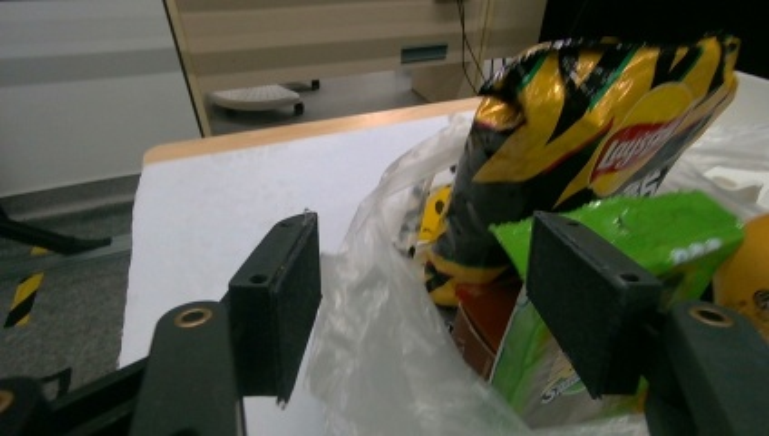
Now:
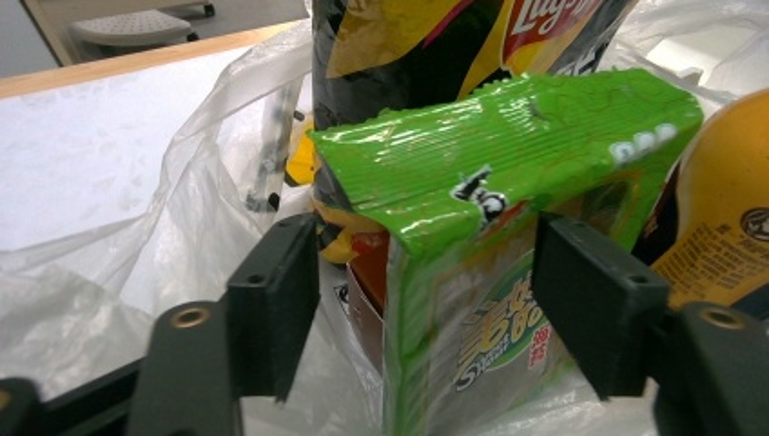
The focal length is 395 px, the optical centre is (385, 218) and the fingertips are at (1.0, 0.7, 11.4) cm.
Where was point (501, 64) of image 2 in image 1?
[588, 184]
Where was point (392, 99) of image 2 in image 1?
[516, 199]
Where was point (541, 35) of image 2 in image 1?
[616, 168]
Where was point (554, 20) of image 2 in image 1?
[625, 160]
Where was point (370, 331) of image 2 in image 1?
[473, 356]
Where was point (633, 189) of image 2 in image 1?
[688, 278]
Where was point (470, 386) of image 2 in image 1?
[551, 401]
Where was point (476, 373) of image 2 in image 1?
[556, 393]
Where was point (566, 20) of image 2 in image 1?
[634, 160]
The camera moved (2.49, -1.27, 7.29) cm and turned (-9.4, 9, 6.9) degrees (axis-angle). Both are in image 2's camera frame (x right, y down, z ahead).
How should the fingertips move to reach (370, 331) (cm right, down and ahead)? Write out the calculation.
Same point in image 1: (473, 356)
Lens distortion: small
Corrected for the turn = (473, 356) rotated by (9.4, -9, -6.9) degrees = (418, 277)
Shift in y = 277 − 331 = -54 px
Pixels from centre = 277 − 218 = 59 px
Depth = (focal length × move down − pixels from centre × move ahead) ÷ shift = (395 × (-1.27) − 59 × 7.29) ÷ (-54) = (-501.65 − 430.11) ÷ (-54) = -931.76 ÷ (-54) = 17.3 cm
Right of the camera = (x − centre x) × depth ÷ focal length = (370 − 385) × 17.3 ÷ 395 = -0.7 cm
Down from the camera = (y − centre y) × depth ÷ focal length = (331 − 218) × 17.3 ÷ 395 = 4.9 cm
Offset = (right, down, depth) − fingertips = (-0.7, 4.9, 17.3) − (1.0, 0.7, 11.4) = (-1.7, 4.2, 5.9) cm
Between the fingers? no
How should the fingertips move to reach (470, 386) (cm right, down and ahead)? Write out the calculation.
Same point in image 1: (551, 401)
Lens distortion: small
Corrected for the turn = (551, 401) rotated by (9.4, -9, -6.9) degrees = (490, 305)
Shift in y = 305 − 386 = -81 px
Pixels from centre = 305 − 218 = 87 px
Depth = (focal length × move down − pixels from centre × move ahead) ÷ shift = (395 × (-1.27) − 87 × 7.29) ÷ (-81) = (-501.65 − 634.23) ÷ (-81) = -1135.88 ÷ (-81) = 14.0 cm
Right of the camera = (x − centre x) × depth ÷ focal length = (470 − 385) × 14.0 ÷ 395 = 3.0 cm
Down from the camera = (y − centre y) × depth ÷ focal length = (386 − 218) × 14.0 ÷ 395 = 6.0 cm
Offset = (right, down, depth) − fingertips = (3.0, 6.0, 14.0) − (1.0, 0.7, 11.4) = (2.0, 5.3, 2.6) cm
Between the fingers? no
